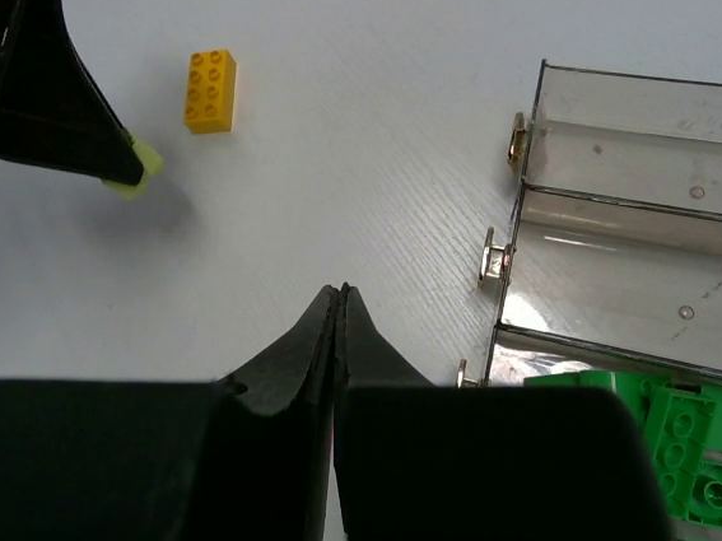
how wide would u say the orange-yellow brick at pixel [213, 70] is
35 mm
Guess how far the orange-yellow brick at pixel [213, 70] is from the lens.
Maybe 390 mm.
How long is the orange-yellow brick at pixel [213, 70] in reality?
Estimated 66 mm.
